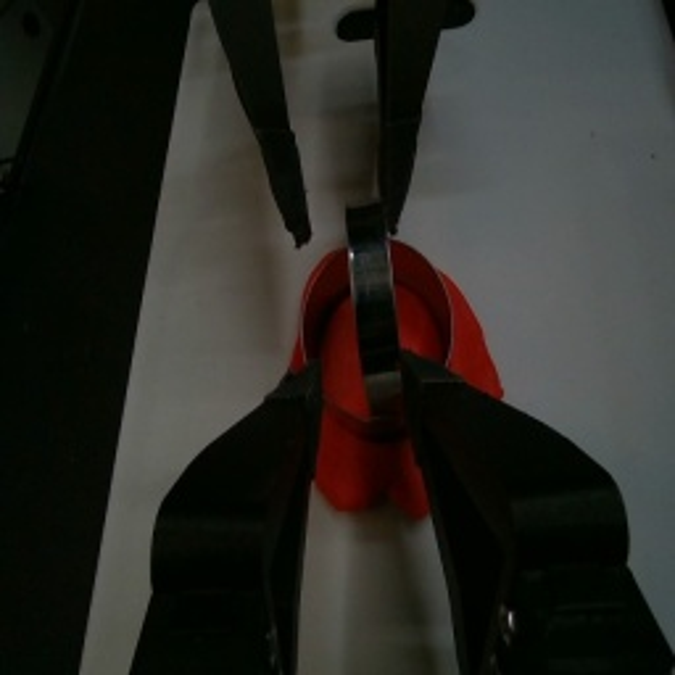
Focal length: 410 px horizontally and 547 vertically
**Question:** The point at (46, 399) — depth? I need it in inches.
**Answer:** 7.7 inches

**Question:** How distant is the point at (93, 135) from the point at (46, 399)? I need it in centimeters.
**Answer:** 12.0 centimeters

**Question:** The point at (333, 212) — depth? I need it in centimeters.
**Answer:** 20.8 centimeters

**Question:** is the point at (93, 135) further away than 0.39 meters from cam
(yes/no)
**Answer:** No

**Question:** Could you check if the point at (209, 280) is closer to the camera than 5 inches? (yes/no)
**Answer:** No

